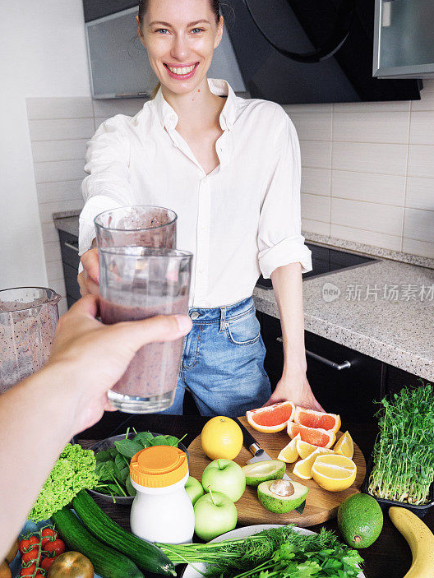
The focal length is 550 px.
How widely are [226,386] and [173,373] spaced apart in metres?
0.96

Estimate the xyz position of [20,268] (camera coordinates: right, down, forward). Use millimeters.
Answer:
(-1117, -117, 3164)

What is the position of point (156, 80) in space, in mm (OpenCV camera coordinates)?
(-207, -713, 1905)

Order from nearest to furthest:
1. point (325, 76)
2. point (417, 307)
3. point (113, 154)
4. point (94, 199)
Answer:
1. point (94, 199)
2. point (113, 154)
3. point (417, 307)
4. point (325, 76)

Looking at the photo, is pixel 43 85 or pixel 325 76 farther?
pixel 43 85

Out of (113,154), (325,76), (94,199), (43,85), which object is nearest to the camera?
(94,199)

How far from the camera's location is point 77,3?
3079 mm

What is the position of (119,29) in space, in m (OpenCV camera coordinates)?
(-0.48, -1.29, 2.77)

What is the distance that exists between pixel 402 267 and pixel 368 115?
1.95ft

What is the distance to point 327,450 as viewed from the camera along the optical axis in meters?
1.03

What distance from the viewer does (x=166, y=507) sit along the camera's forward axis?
2.65 feet

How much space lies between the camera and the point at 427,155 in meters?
1.94

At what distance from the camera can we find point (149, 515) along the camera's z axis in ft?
2.66

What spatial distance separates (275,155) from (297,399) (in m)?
0.65

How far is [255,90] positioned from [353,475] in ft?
6.26

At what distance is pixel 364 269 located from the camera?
2.06m

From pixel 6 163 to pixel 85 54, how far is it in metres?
0.77

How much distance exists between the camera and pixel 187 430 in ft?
3.90

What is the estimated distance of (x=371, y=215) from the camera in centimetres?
220

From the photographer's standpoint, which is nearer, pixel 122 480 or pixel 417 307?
pixel 122 480

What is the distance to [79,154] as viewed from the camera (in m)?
3.25

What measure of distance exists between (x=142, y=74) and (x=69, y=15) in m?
0.76

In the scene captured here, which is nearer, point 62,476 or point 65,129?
point 62,476
